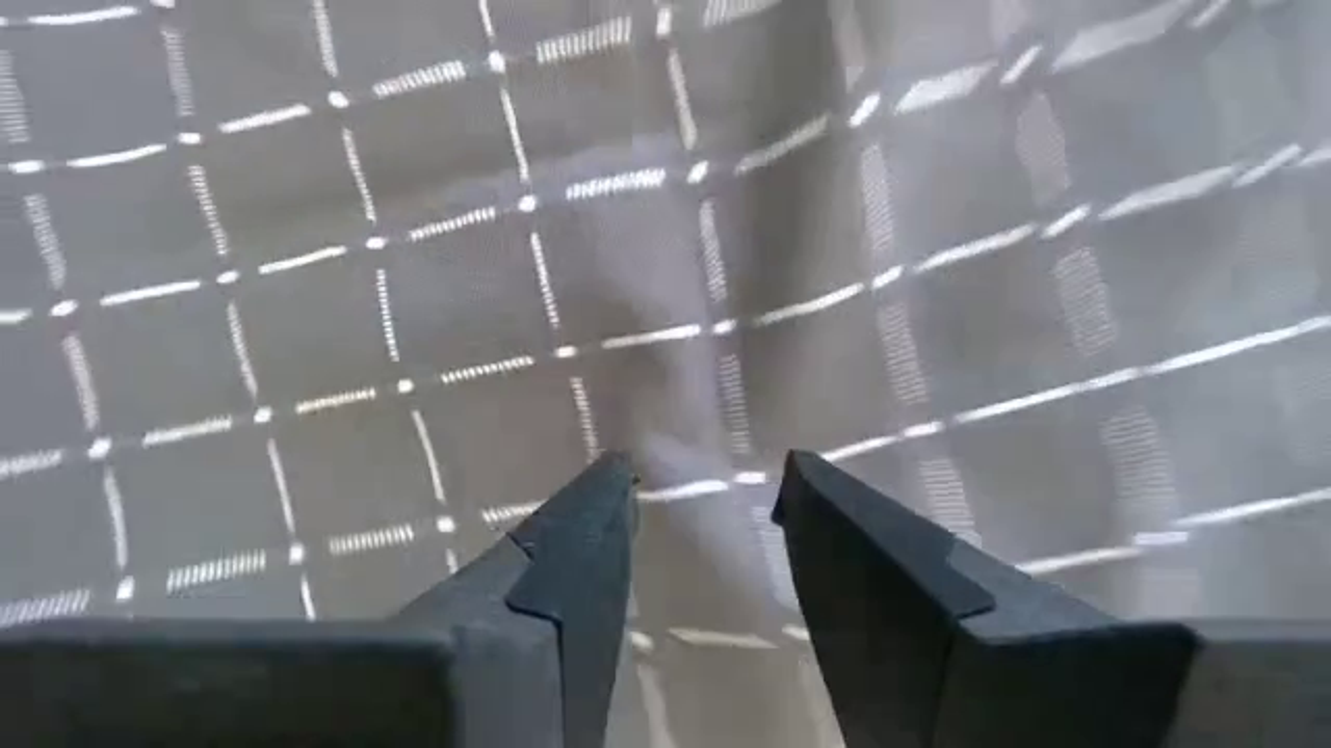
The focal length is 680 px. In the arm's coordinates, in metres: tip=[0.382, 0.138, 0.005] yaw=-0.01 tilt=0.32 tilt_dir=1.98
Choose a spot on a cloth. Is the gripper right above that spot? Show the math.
Cloth: pixel (441, 246)
Spot straight below the gripper: (735, 458)
Gap right in the image ~ -0.061 m
Gap up in the image ~ 0.043 m
Image right, in the arm's axes = (cos(yaw), sin(yaw)) = (cos(-0.01), sin(-0.01)) = (1.000, -0.010)
Image up, in the arm's axes = (-sin(yaw), cos(yaw)) = (0.010, 1.000)
Move = gap right * image right + gap up * image up = -0.061 * (1.000, -0.010) + 0.043 * (0.010, 1.000) = (-0.061, 0.044) m
Target = tip + move = (0.382, 0.138) + (-0.061, 0.044) = (0.321, 0.182) m
Distance to move = sqrt((-0.061)**2 + 0.044**2) = 0.075 m
Lined up (within 0.02 m)? 0.075 >= 0.02, so no
